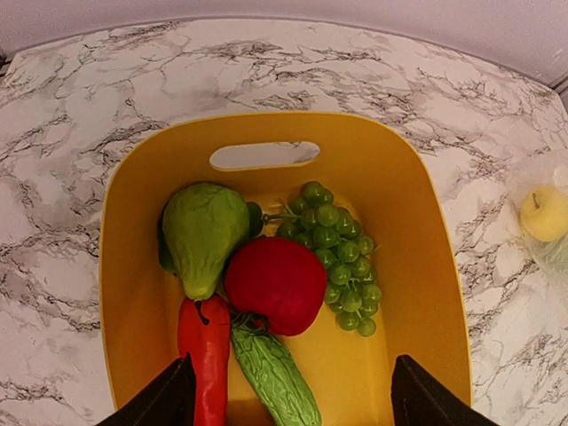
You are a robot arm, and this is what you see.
- teleop check: sideways distance from claw to the yellow bin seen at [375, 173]? Answer in centimetres.
= 6.7 to the right
- The green apple sits on which side of the fingers, left or right?
= right
- Which direction and how far sideways to align the fingertips with the cucumber seen at [267, 364]? Answer in centimetres.
= 1.8 to the left
